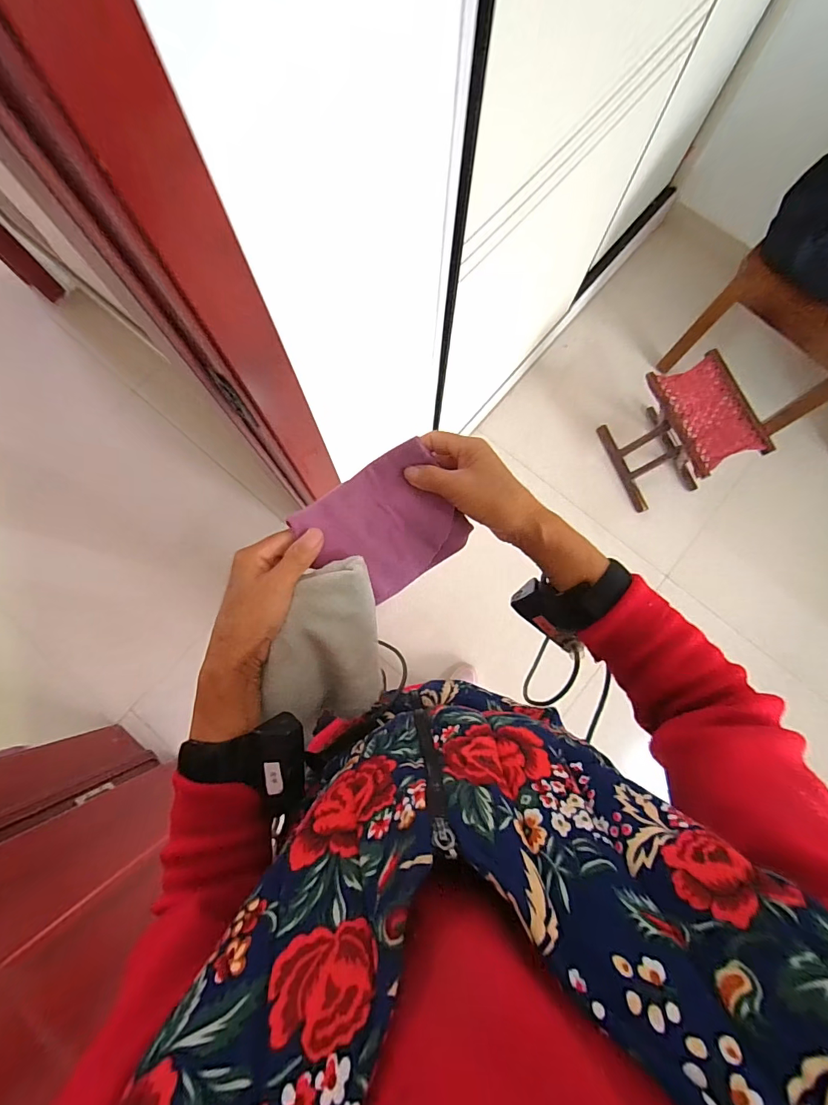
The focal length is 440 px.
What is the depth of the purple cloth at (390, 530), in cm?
40.4
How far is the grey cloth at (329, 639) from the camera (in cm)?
39.5
